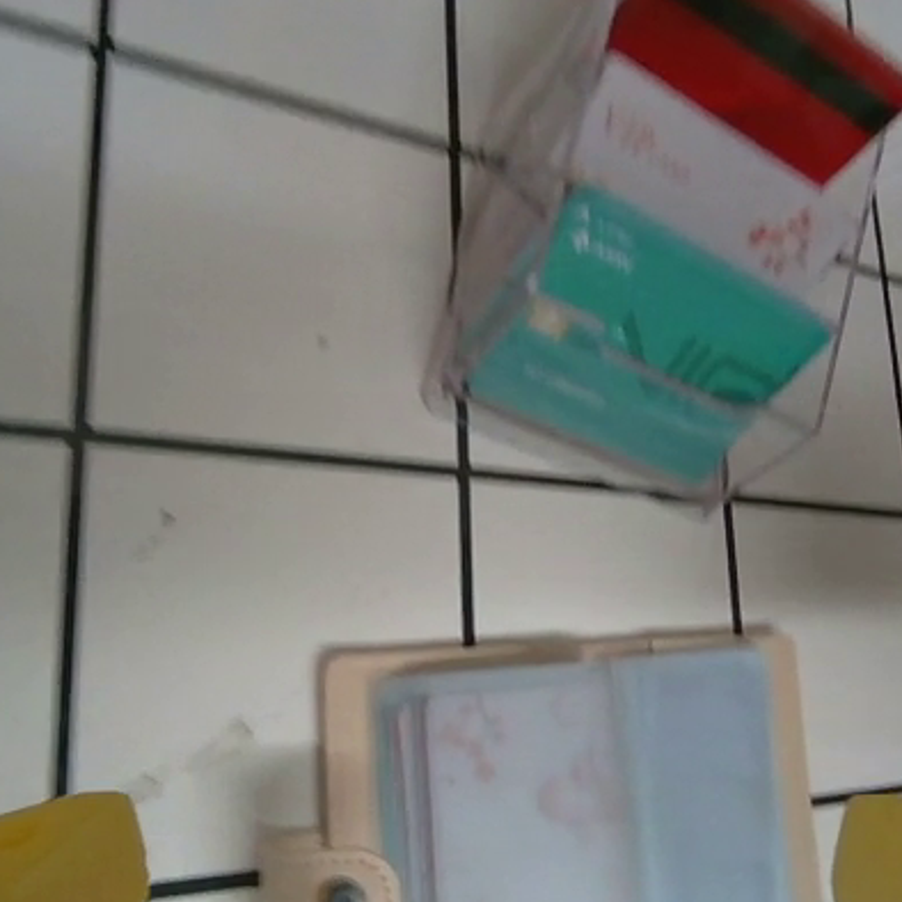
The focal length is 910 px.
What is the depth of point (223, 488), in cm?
21.8
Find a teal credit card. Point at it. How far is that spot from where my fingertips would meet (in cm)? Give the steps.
Where the fingertips would meet: at (490, 836), depth ≈ 9.4 cm
Teal credit card: at (630, 296), depth ≈ 23.8 cm
Forward = object depth − fingertip depth = 23.8 − 9.4 = 14.4 cm
Right of the fingertips ≈ 3.9 cm
Down from the fingertips ≈ -8.9 cm
Total distance = √(forward² + right² + down²) = √(14.4² + 3.9² + (-8.9)²) = 17.4 cm
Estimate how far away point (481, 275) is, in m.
0.245
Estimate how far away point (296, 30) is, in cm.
25.1
